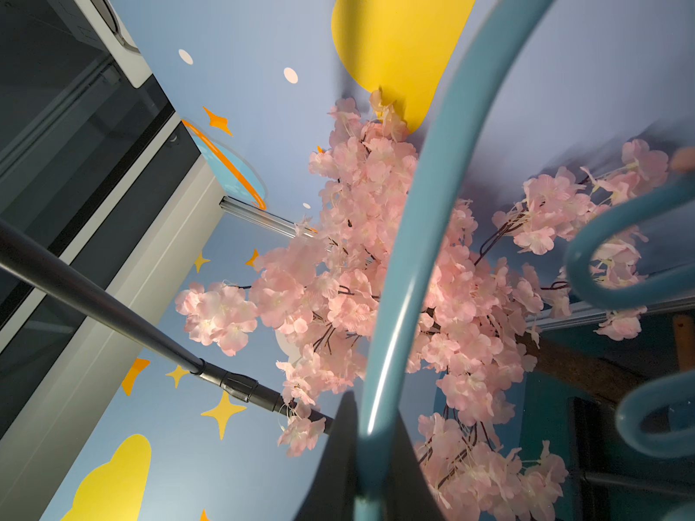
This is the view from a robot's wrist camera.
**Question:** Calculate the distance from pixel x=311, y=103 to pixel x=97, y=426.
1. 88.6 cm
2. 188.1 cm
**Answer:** 1.

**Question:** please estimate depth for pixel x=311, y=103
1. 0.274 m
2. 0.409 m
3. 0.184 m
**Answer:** 2.

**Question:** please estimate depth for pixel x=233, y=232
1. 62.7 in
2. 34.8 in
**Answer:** 2.

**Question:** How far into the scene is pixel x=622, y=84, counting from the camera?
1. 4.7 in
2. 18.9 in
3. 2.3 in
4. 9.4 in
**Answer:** 4.

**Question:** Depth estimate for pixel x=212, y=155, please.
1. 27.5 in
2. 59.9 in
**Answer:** 1.

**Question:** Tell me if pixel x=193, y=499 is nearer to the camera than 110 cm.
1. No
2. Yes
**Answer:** 2.

